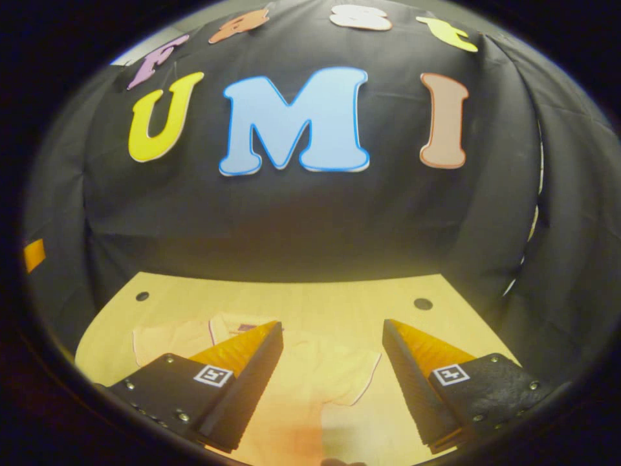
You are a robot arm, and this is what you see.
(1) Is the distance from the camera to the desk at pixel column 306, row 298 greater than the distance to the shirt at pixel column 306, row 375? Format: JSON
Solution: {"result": true}
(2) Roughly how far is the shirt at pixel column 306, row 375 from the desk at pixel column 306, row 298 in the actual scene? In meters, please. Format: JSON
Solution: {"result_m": 0.26}
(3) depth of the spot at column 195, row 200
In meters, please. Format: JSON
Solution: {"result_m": 0.51}
